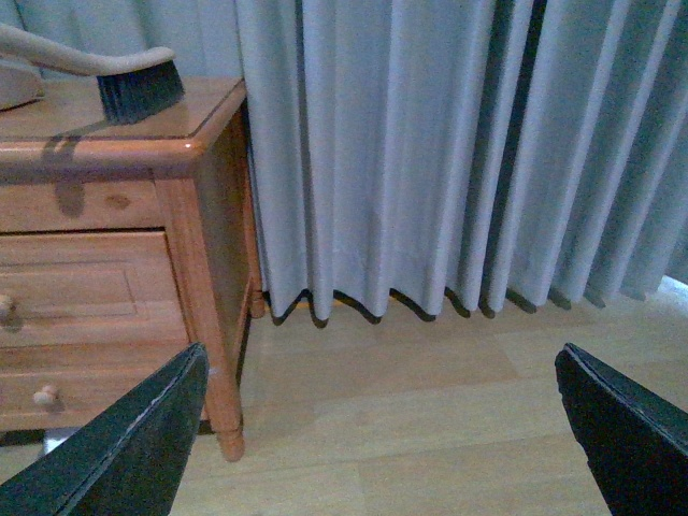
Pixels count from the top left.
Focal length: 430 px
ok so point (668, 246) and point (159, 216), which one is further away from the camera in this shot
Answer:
point (668, 246)
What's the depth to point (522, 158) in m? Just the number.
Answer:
0.787
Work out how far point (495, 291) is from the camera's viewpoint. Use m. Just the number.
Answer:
0.955
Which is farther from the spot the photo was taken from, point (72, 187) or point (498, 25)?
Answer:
point (498, 25)
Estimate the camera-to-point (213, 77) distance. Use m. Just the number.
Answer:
0.687
